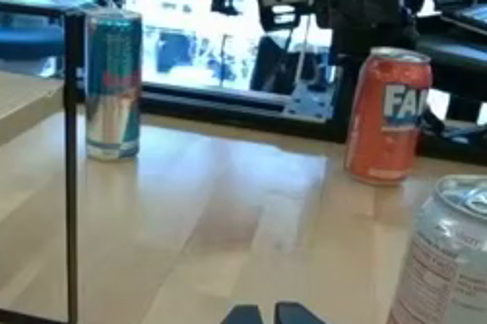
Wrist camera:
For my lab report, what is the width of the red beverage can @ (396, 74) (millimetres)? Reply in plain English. From the image, the width of the red beverage can @ (396, 74) is estimated at 60 mm.
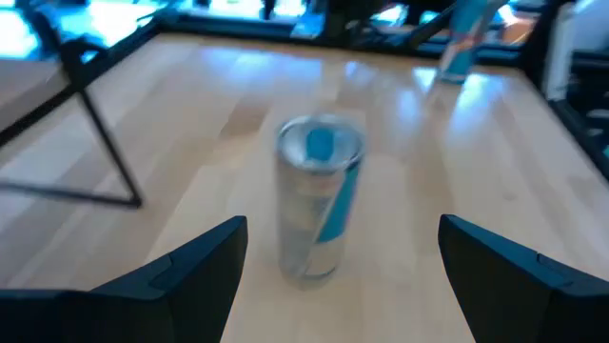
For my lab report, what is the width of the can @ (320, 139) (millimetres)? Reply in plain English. From the image, the width of the can @ (320, 139) is estimated at 47 mm.
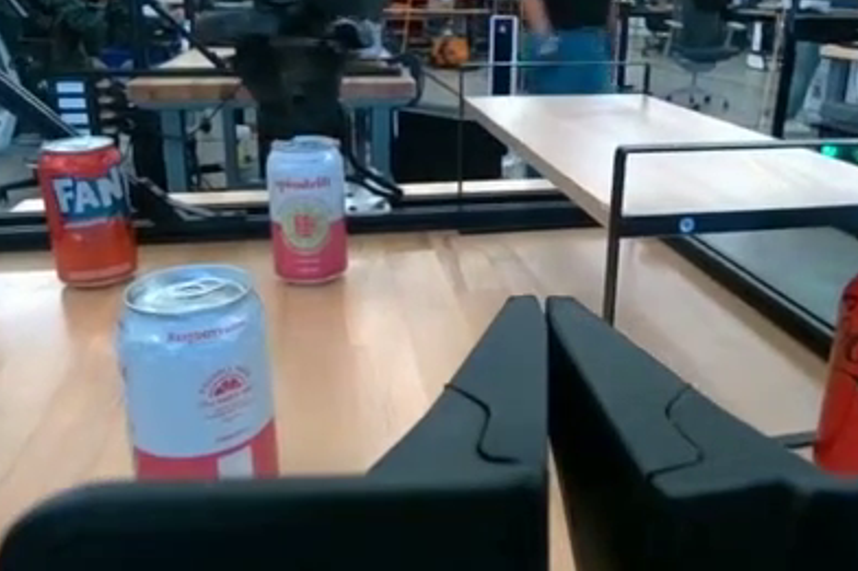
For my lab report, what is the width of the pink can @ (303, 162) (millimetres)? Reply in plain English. From the image, the width of the pink can @ (303, 162) is estimated at 62 mm.
